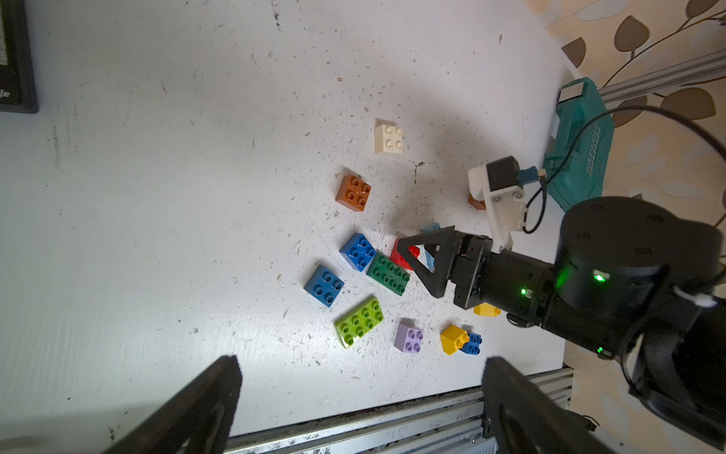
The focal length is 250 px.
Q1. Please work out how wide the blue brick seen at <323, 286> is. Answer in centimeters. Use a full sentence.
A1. Side to side, the width of the blue brick seen at <323, 286> is about 3.6 centimeters.

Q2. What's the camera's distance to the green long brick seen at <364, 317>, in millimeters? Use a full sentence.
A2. The z-distance from the camera to the green long brick seen at <364, 317> is 319 millimeters.

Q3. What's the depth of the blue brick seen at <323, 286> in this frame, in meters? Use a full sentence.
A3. The range from the camera to the blue brick seen at <323, 286> is 0.286 meters.

